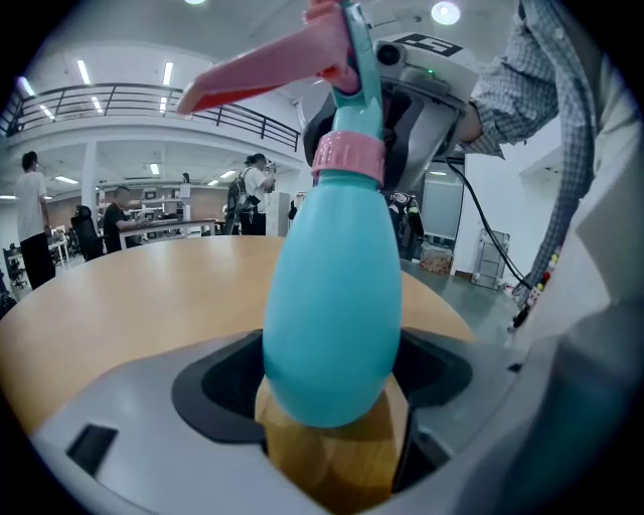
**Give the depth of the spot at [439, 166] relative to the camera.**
The spot at [439, 166] appears at a camera distance of 3.02 metres.

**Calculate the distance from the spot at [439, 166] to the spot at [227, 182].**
distance from the spot at [439, 166] to the spot at [227, 182] is roughly 6.59 metres

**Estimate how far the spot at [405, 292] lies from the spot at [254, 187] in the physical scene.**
From the spot at [254, 187] to the spot at [405, 292] it is 1.70 metres.

